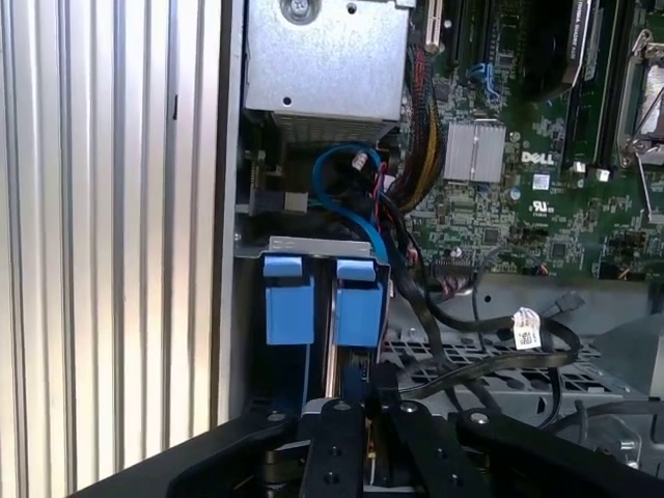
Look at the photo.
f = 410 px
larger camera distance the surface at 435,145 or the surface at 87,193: the surface at 87,193
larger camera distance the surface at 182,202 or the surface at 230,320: the surface at 182,202
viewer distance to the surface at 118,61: 30.6 cm
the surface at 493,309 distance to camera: 34.3 cm
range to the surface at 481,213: 31.7 cm
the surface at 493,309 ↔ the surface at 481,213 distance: 8.4 cm
